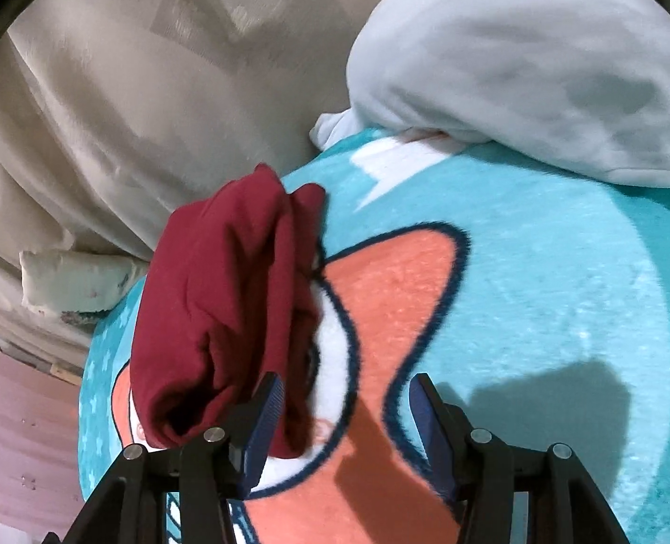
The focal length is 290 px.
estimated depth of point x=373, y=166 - 0.25 meters
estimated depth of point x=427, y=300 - 0.16 meters
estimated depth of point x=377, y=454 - 0.13 meters
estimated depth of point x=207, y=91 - 0.26 meters
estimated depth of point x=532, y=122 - 0.12 meters
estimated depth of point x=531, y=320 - 0.12 meters
